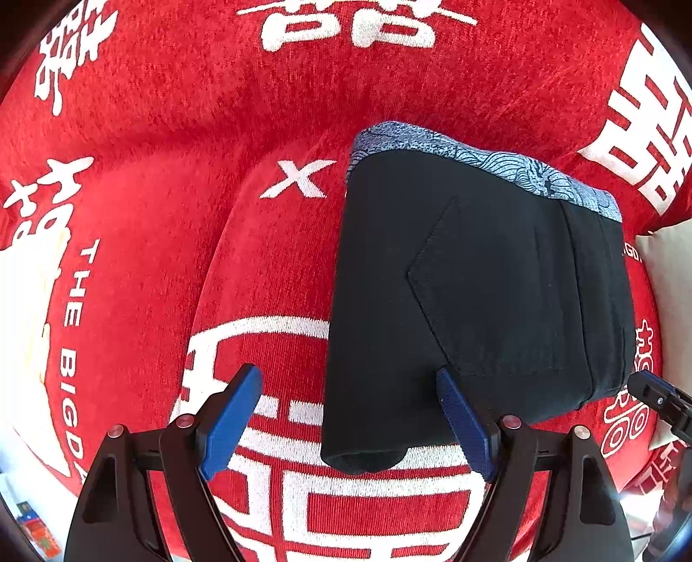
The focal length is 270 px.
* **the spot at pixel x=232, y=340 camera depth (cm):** 19.5
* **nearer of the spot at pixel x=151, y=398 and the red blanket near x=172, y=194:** spot at pixel x=151, y=398
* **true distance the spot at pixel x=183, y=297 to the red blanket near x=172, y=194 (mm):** 117
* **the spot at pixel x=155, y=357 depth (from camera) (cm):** 18.6
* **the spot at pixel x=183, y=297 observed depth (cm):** 20.8
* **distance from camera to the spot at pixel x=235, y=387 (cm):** 8.8
